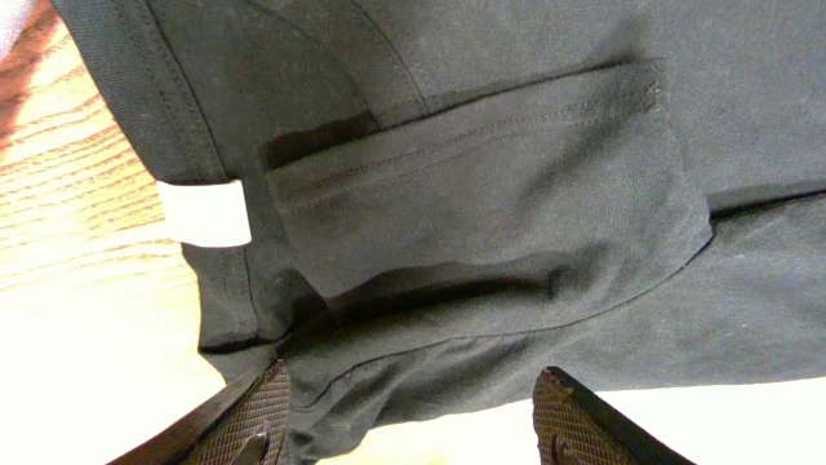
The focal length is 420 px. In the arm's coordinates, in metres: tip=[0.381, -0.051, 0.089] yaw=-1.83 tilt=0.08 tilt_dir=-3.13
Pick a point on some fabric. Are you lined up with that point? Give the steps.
Fabric: pixel (488, 153)
Where the gripper would land: (409, 199)
Offset right in the picture ~ 0.031 m
Offset up in the picture ~ 0.020 m
Picture right, in the arm's axes = (cos(yaw), sin(yaw)) = (cos(-1.83), sin(-1.83)) = (-0.256, -0.967)
Picture up, in the arm's axes = (-sin(yaw), cos(yaw)) = (0.967, -0.256)
Move = offset right * picture right + offset up * picture up = 0.031 * (-0.256, -0.967) + 0.020 * (0.967, -0.256) = (0.011, -0.035) m
Target = tip + move = (0.381, -0.051) + (0.011, -0.035) = (0.392, -0.086) m
Distance to move = sqrt(0.011**2 + (-0.035)**2) = 0.037 m
Lined up (within 0.02 m)? 0.037 >= 0.02, so no
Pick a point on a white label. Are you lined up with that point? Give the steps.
White label: pixel (208, 221)
Where the gripper would land: (409, 199)
Offset right in the picture ~ -0.087 m
Offset up in the picture ~ -0.011 m
Picture right, in the arm's axes = (cos(yaw), sin(yaw)) = (cos(-1.83), sin(-1.83)) = (-0.256, -0.967)
Picture up, in the arm's axes = (-sin(yaw), cos(yaw)) = (0.967, -0.256)
Move = offset right * picture right + offset up * picture up = -0.087 * (-0.256, -0.967) + (-0.011) * (0.967, -0.256) = (0.012, 0.087) m
Target = tip + move = (0.381, -0.051) + (0.012, 0.087) = (0.393, 0.036) m
Distance to move = sqrt(0.012**2 + 0.087**2) = 0.088 m
Lined up (within 0.02 m)? 0.088 >= 0.02, so no
